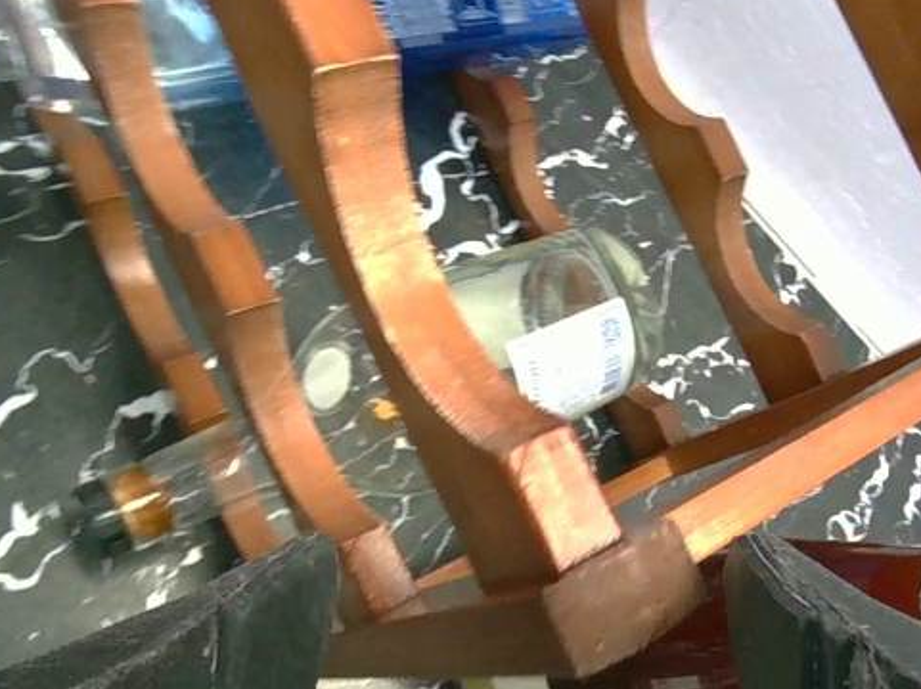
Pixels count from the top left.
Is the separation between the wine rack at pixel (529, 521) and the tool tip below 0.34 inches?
no

